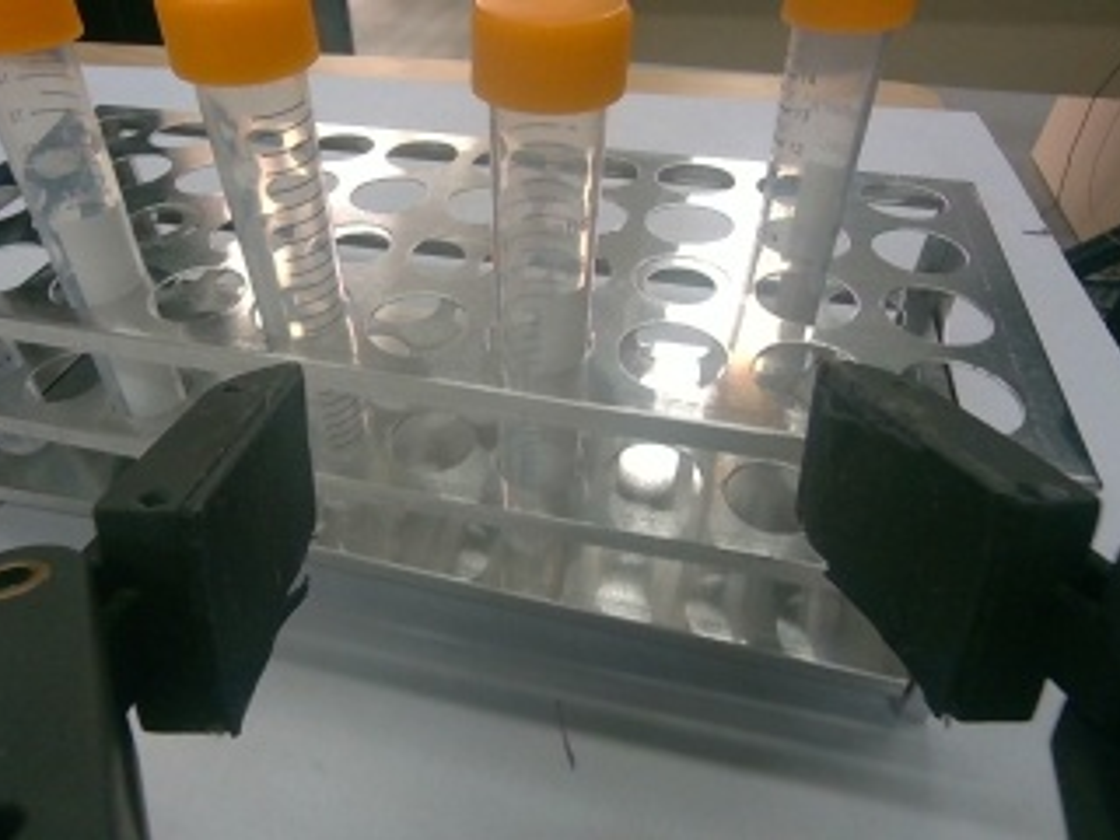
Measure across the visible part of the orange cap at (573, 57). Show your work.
Physical size: about 2.0 cm
Endpoints: (474, 57), (628, 57)
Apparent size = 628 - 474 = 154 px
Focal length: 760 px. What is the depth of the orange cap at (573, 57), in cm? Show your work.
Distance from the camera = focal length * physical size / apparent size = 760 * 2.0 / 154 = 9.9 cm
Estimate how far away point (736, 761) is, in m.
0.153
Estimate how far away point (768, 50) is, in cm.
138.4
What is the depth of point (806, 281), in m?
0.149
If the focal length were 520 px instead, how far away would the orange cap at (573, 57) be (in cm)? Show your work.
Distance from the camera = focal length * physical size / apparent size = 520 * 2.0 / 154 = 6.8 cm
